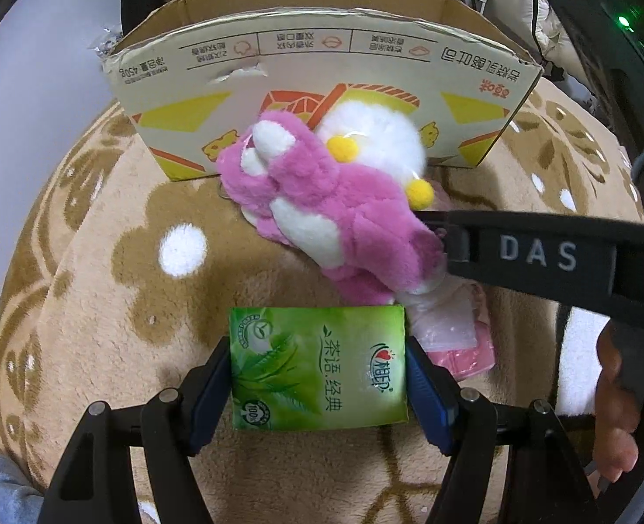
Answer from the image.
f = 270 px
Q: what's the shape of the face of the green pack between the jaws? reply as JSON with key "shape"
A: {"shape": "rectangle"}
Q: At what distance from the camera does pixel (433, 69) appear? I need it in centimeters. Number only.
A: 10.4
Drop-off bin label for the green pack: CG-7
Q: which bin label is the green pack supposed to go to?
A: Bin CG-7
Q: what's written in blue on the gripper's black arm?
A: The lettering on the black arm, which reads DAS, is white, not blue.
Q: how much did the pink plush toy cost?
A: Can't tell what the plush toy cost from a photo.
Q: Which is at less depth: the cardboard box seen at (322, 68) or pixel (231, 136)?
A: cardboard box seen at (322, 68)
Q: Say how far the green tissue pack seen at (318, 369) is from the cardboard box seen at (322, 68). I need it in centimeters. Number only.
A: 13.4
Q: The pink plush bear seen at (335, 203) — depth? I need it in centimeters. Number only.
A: 10.2
